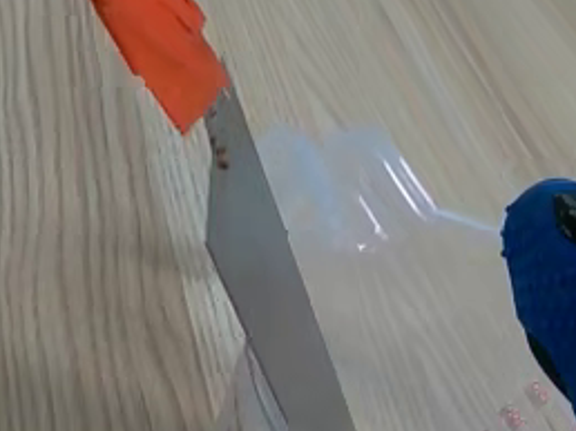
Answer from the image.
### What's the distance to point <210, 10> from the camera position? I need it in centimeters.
Estimated at 38.6 cm.

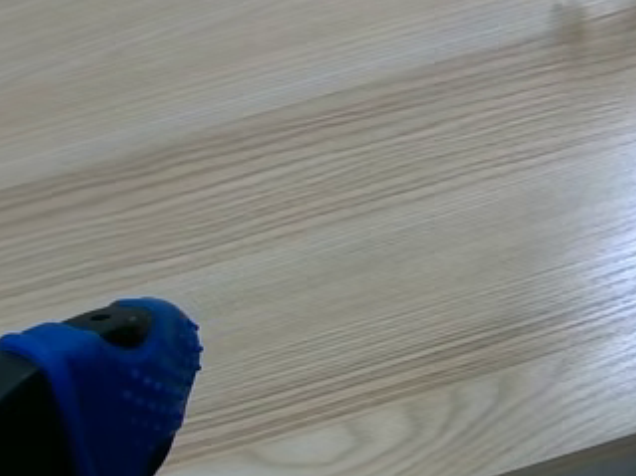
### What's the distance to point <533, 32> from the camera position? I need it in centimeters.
Estimated at 36.1 cm.

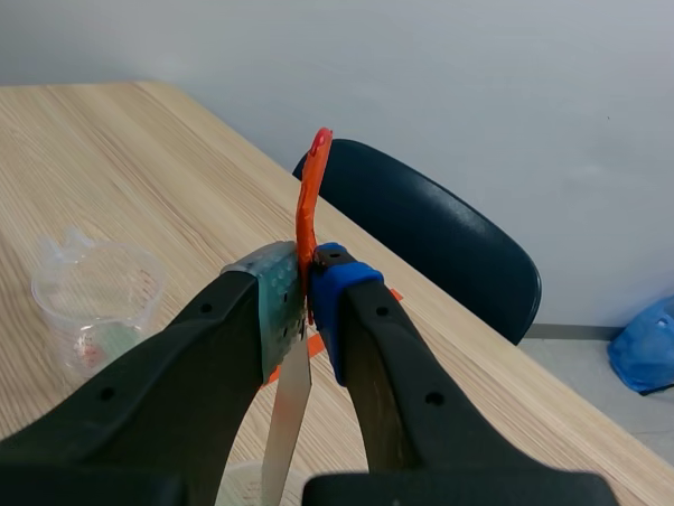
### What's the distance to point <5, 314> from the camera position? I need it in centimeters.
Estimated at 39.7 cm.

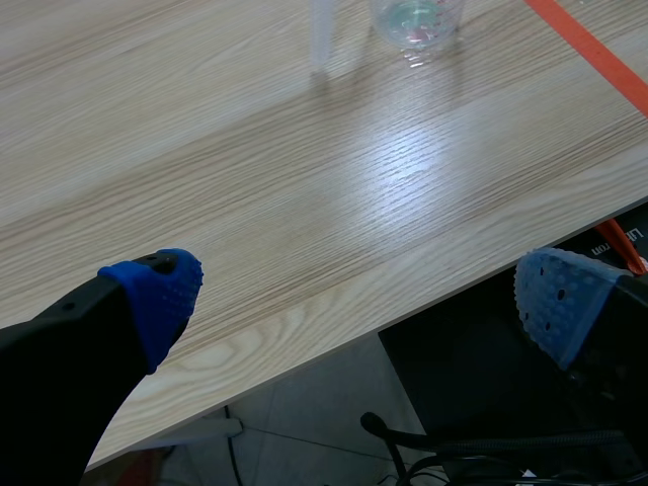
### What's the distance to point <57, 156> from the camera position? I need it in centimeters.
Estimated at 33.3 cm.

